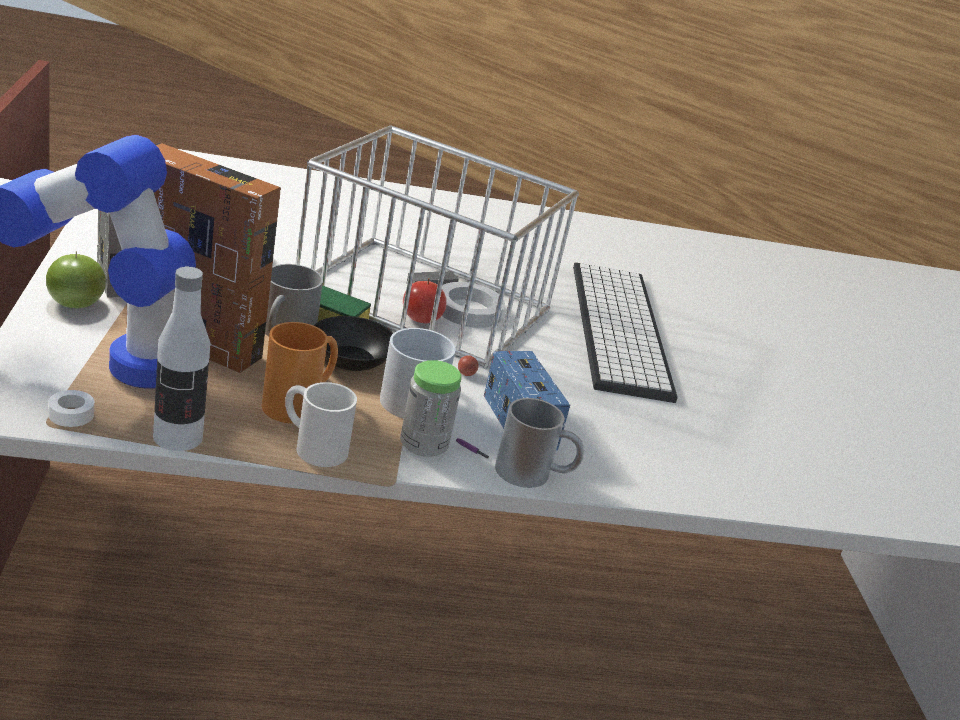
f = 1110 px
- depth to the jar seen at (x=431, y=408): 1.41 m.
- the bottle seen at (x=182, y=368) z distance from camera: 1.30 m.
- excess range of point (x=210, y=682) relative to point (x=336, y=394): 0.71 m.
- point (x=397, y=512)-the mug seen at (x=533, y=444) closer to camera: The mug seen at (x=533, y=444).
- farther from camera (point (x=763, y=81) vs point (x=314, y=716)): Point (x=763, y=81).
